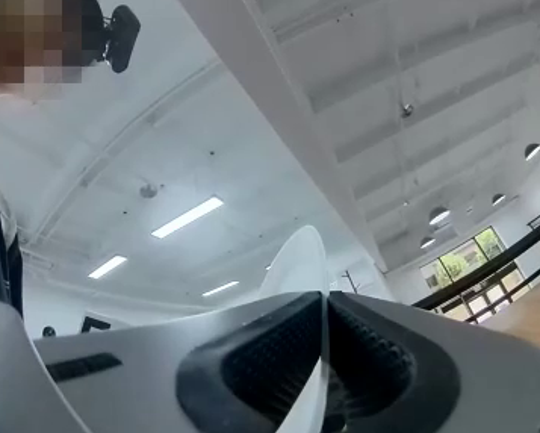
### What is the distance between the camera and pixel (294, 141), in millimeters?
approx. 1483mm

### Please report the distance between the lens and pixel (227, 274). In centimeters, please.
approx. 770.6cm

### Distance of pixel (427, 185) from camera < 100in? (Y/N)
N

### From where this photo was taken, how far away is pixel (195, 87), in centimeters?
approx. 235.2cm

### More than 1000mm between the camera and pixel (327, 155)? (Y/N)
Y

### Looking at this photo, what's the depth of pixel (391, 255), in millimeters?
approx. 8422mm

